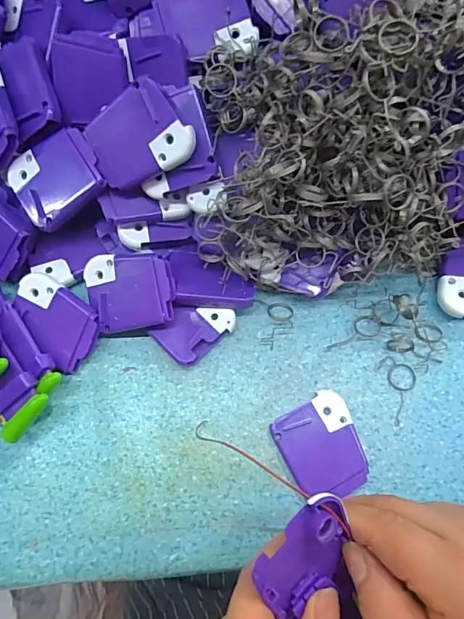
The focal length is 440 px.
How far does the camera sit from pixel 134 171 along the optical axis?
0.893 feet

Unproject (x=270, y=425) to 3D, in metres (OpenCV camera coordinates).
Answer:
(0.025, 0.077, 0.291)

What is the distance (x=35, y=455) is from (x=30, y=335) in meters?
0.078

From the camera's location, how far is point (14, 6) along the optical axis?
289 millimetres

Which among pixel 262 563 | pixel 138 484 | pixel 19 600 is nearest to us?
pixel 262 563

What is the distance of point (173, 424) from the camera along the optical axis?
0.964 ft

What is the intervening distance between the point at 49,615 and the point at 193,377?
1.663ft

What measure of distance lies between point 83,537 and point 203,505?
0.253 ft

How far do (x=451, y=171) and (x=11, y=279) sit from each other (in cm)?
29.6

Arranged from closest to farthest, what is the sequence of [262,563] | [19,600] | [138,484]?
[262,563] → [138,484] → [19,600]

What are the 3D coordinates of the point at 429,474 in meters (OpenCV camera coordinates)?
(0.129, 0.108, 0.286)

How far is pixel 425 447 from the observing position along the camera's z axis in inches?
11.43

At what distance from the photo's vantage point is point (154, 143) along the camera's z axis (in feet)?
0.863

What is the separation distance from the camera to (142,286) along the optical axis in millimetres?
286

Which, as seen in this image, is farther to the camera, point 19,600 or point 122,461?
point 19,600

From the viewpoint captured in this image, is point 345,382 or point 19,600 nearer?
point 345,382

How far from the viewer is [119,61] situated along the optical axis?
0.861 feet

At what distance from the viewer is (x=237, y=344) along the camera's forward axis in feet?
1.013

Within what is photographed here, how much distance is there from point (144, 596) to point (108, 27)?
42.6cm

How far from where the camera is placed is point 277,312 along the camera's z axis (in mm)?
314

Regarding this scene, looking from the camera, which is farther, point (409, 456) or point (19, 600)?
point (19, 600)

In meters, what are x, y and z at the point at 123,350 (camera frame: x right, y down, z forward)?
(-0.076, 0.029, 0.307)

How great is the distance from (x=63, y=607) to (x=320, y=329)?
1.894 feet
